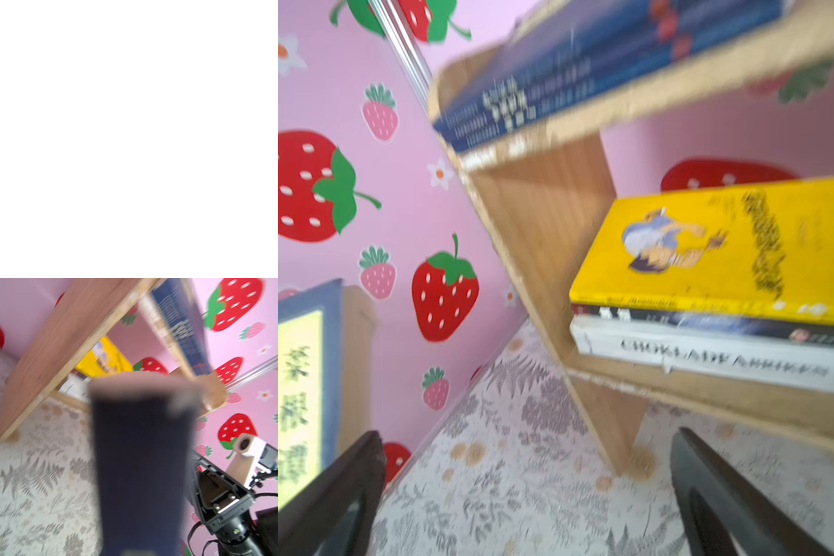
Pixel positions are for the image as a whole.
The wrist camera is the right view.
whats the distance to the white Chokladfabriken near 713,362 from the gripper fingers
20.4cm, roughly.
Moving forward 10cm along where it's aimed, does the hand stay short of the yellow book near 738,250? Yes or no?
Yes
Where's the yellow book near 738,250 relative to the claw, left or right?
Right, judging by the image.
